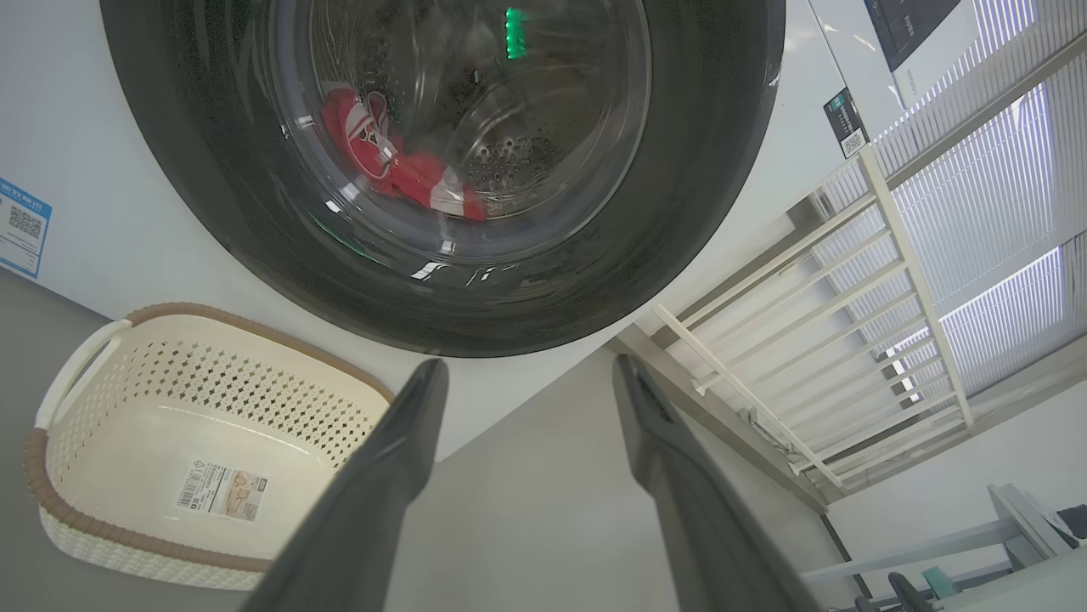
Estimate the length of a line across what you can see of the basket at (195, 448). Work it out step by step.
True span ≈ 25.0 cm
Edge pixels: (141, 575), (250, 321)
Span in the image = √((250 - 141)² + (575 - 321)²) = 276 px
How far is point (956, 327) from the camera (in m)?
2.078
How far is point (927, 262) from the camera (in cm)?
180.2
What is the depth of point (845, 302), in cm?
179.4
